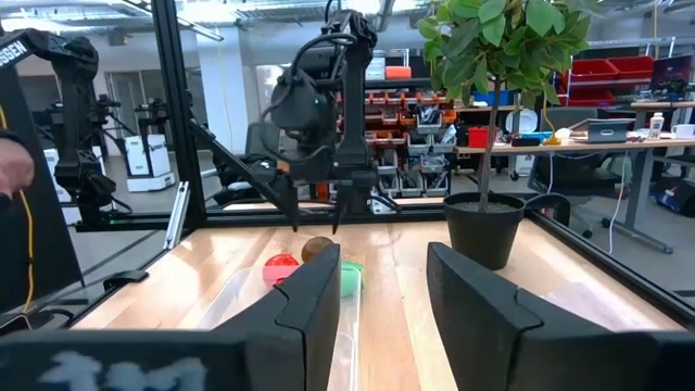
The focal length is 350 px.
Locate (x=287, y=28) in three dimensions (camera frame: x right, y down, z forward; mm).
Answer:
(-863, -2338, 4865)

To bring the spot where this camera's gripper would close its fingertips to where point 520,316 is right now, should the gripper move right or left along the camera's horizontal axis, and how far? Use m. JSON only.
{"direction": "right", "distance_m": 0.020}

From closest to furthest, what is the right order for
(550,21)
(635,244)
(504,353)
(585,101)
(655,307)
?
(504,353) → (550,21) → (655,307) → (635,244) → (585,101)

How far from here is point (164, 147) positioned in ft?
15.088

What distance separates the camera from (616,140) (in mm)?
2238

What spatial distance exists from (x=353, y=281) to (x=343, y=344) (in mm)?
104

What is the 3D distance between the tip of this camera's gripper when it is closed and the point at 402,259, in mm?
487

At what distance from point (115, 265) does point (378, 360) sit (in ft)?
9.268

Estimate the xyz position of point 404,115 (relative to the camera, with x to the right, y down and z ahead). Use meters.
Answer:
(0.353, -0.516, 2.237)

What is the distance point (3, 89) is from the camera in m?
1.845

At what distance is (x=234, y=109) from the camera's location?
16.520 ft

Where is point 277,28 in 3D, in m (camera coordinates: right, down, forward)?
(-0.998, -2.337, 4.861)

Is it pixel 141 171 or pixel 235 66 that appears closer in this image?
pixel 141 171

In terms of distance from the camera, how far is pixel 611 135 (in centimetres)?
223.9

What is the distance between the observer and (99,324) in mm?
437

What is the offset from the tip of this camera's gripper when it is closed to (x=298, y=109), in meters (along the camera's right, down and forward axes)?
(-0.075, -0.130, 0.337)

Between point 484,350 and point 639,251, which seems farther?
point 639,251

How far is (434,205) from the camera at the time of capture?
2.590 feet

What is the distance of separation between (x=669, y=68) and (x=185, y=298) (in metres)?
4.474

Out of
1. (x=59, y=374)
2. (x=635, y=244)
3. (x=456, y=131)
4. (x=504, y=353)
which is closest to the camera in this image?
(x=59, y=374)

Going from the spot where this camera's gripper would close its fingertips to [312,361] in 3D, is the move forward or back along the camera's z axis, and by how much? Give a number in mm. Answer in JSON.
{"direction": "back", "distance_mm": 45}

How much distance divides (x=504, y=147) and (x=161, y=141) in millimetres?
4187

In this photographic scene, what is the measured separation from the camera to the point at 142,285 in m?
0.532

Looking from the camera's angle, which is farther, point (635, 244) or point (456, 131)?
point (635, 244)

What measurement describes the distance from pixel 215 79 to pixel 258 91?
2.058 ft

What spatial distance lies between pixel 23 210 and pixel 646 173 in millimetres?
4057

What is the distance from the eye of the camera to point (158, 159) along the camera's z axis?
14.728ft
